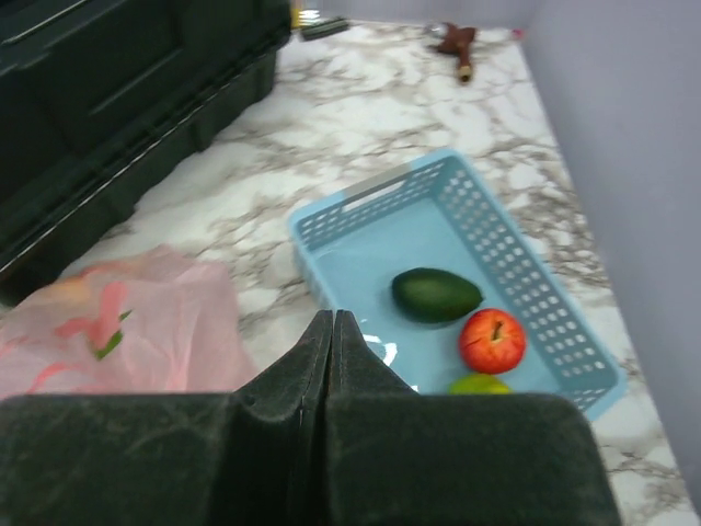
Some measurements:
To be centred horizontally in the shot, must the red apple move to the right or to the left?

Left.

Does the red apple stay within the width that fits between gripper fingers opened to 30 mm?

No.

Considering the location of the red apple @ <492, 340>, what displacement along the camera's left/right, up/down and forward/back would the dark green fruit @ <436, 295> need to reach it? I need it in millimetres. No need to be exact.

51 mm to the right, 42 mm down, 13 mm back.

